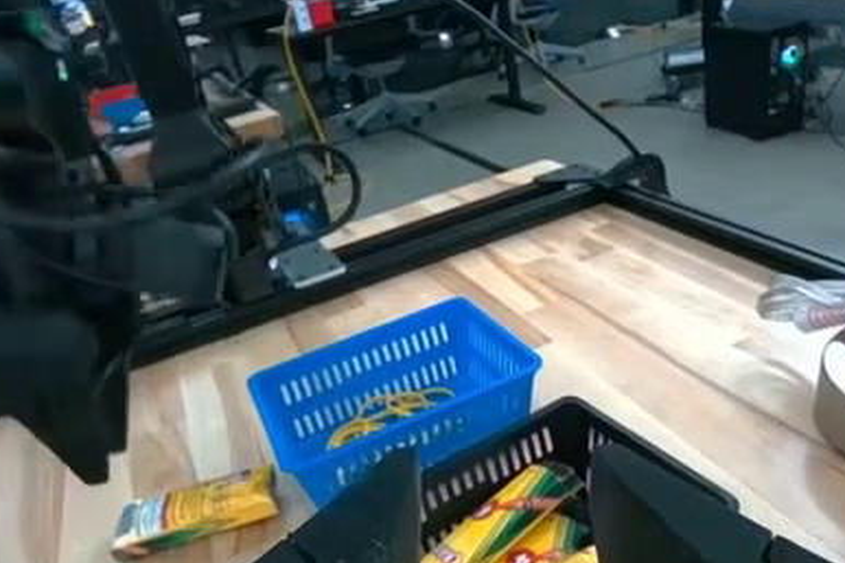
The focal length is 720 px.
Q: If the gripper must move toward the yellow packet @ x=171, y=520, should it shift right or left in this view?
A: left
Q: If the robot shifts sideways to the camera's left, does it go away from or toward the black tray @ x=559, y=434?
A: away from
